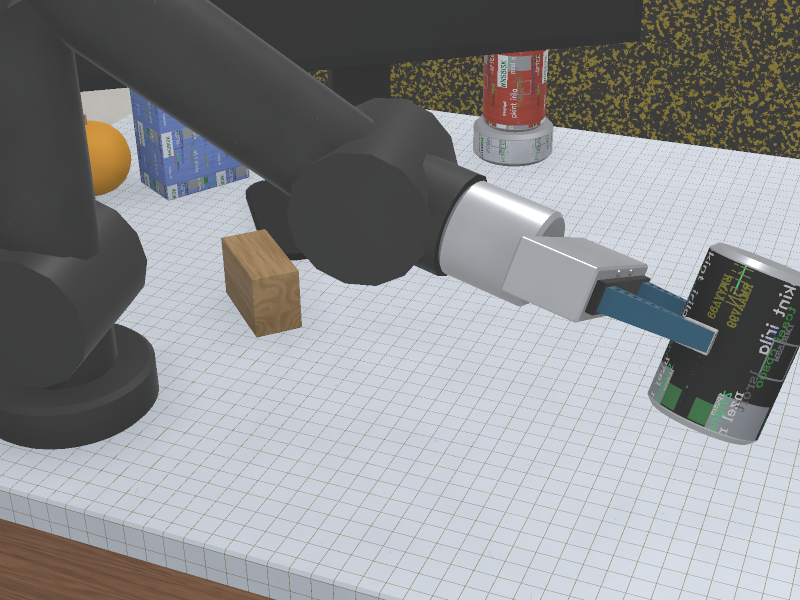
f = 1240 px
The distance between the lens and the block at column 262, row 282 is 0.978 m.
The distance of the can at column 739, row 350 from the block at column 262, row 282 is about 0.393 m.
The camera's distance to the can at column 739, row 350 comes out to 0.745 m.
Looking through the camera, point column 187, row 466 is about 0.849 m away.
